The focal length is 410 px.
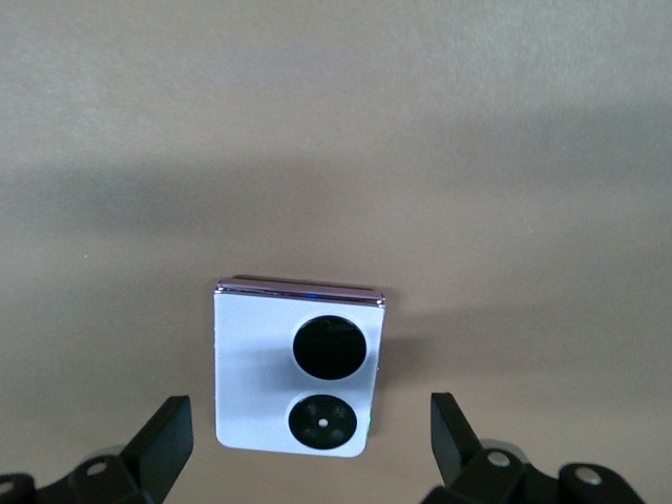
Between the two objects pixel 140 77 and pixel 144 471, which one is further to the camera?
pixel 140 77

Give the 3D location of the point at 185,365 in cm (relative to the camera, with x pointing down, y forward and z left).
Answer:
(5.4, 19.5, 7.4)

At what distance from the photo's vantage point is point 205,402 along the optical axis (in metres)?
0.202

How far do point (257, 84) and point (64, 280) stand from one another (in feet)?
0.406

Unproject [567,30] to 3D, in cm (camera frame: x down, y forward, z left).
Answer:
(-8.3, 14.9, -8.5)

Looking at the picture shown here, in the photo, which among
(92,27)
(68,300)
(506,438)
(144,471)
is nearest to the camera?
(144,471)

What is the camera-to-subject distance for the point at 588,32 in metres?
0.149

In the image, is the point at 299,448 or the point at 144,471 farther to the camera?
the point at 299,448

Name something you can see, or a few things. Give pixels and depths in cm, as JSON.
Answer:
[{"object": "phone", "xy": [296, 366], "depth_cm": 17.4}]

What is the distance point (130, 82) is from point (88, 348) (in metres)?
0.124

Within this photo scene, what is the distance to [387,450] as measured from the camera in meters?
0.211

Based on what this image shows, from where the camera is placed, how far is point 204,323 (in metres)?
0.188

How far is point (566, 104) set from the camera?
0.514 ft

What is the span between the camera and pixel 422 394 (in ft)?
0.653

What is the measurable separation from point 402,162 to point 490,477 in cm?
11.3

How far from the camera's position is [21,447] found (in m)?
0.211

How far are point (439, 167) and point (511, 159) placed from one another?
0.029 m

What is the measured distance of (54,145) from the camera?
164 millimetres
